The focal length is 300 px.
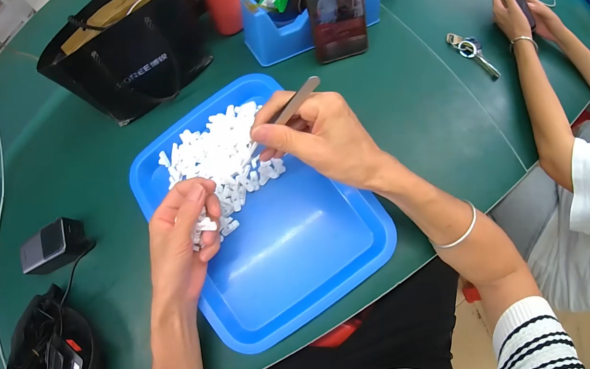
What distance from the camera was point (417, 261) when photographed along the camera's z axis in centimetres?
31.4

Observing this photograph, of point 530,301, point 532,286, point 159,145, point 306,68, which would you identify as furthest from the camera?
point 306,68

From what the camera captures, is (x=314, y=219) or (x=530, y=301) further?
(x=314, y=219)

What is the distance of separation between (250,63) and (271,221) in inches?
9.29

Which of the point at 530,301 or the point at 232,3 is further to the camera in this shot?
the point at 232,3

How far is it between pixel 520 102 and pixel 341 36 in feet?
0.994

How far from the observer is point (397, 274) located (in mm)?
314

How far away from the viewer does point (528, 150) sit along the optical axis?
13.50 inches

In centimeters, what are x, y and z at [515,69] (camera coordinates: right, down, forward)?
(37.1, -21.1, 37.3)

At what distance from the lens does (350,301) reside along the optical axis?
312mm

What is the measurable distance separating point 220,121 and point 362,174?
20.6 centimetres

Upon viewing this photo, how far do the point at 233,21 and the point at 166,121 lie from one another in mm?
182

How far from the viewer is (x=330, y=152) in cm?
23.9

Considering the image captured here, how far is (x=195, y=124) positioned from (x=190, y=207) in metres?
0.142

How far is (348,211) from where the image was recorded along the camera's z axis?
351 millimetres

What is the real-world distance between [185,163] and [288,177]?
0.130 meters

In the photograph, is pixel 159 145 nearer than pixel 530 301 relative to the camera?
No

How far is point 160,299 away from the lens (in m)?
0.249

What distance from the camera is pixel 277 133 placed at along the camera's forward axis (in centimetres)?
24.5

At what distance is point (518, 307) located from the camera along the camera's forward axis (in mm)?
222

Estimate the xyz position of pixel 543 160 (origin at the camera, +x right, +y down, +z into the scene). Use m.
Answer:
(0.366, -0.050, 0.321)

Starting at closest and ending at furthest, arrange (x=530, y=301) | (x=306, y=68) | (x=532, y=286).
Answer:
(x=530, y=301) → (x=532, y=286) → (x=306, y=68)

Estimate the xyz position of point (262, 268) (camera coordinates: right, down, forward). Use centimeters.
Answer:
(-3.7, 9.6, 32.7)
